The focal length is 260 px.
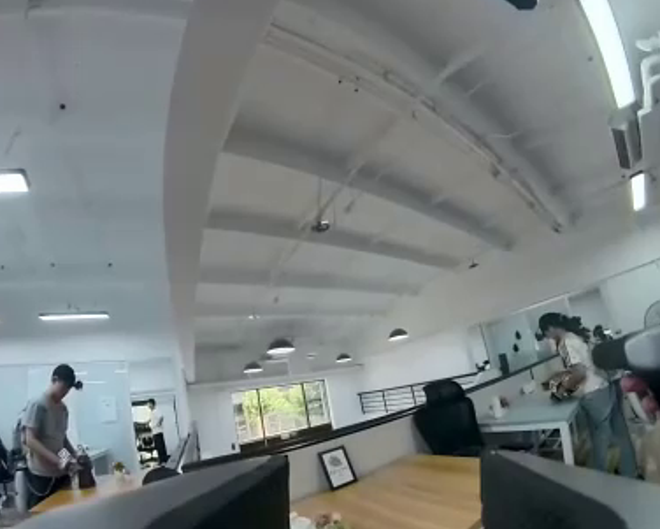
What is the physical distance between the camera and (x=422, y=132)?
9.377ft

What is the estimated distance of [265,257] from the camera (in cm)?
495.8

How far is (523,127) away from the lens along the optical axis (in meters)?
2.548

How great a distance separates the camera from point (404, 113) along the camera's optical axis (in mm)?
2296

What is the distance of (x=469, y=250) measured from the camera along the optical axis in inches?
224.79

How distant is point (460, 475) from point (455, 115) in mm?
2882

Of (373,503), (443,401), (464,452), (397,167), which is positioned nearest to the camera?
(373,503)

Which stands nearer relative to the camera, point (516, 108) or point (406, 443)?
point (406, 443)

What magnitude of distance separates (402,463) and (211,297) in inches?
211.90

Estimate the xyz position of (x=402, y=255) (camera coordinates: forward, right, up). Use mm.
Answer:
(5340, 1465, 212)

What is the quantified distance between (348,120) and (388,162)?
804 millimetres

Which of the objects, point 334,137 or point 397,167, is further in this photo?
point 397,167

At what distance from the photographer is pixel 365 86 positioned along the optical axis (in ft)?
6.753

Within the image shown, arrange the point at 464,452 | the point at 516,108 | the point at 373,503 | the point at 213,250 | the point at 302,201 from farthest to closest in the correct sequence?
the point at 213,250 → the point at 302,201 → the point at 516,108 → the point at 464,452 → the point at 373,503

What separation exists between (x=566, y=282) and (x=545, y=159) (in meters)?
2.945

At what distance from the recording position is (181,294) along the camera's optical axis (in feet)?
6.976

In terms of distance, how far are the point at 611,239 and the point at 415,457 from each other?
18.865ft

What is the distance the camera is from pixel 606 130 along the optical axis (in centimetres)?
226.5

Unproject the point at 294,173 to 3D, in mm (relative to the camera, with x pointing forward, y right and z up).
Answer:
(3350, -451, 1114)

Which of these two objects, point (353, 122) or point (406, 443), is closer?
point (406, 443)

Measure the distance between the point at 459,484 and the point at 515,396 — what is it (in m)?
2.066

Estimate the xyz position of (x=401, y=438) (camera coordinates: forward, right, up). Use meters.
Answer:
(1.335, 0.400, -1.050)

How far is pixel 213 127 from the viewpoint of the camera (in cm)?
96.7
